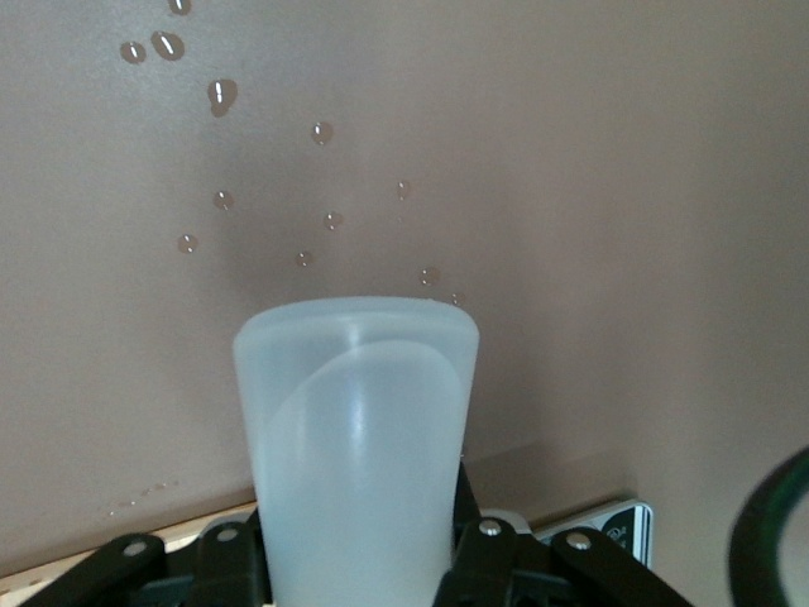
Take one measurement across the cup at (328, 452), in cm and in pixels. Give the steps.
Actual size ~ 5.5 cm
Edges: (249, 452), (459, 452)
Size in the image = 459 - 249 = 210 px
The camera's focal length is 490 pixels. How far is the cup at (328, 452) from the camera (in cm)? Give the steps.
Depth = focal length * actual size / size in the image = 490 * 5.5 / 210 = 12.8 cm
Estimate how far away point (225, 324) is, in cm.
27.0
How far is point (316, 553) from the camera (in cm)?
11.6
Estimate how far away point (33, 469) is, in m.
0.263
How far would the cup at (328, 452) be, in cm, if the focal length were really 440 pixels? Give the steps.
Depth = focal length * actual size / size in the image = 440 * 5.5 / 210 = 11.5 cm
